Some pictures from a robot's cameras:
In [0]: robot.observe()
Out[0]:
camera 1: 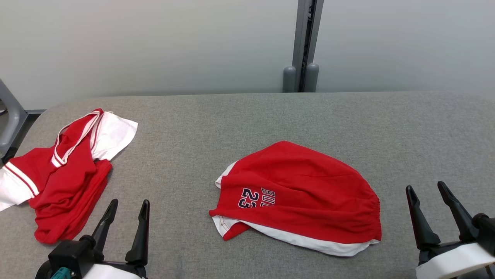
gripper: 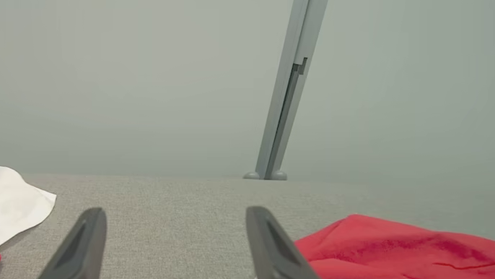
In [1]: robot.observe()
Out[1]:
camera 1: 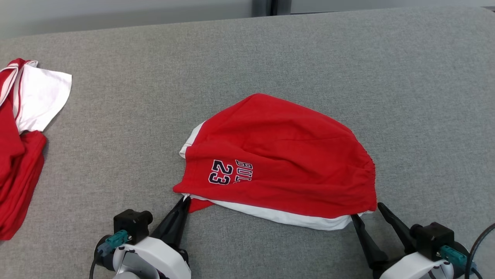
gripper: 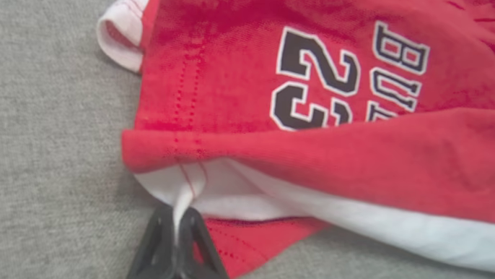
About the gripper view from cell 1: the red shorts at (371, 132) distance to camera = 121 mm
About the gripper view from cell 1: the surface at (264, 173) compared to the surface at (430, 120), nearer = The surface at (264, 173)
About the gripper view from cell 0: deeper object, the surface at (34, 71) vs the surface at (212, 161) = The surface at (212, 161)
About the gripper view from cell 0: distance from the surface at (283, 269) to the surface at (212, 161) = 742 mm
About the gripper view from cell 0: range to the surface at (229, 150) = 821 mm
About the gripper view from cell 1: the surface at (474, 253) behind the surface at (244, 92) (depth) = 22 mm
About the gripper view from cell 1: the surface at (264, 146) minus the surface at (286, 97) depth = -21 mm
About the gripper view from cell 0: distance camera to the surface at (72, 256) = 76 mm
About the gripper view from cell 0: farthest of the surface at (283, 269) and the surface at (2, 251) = The surface at (2, 251)
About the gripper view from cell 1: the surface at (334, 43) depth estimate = 133 mm
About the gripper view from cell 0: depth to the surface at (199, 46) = 717 mm
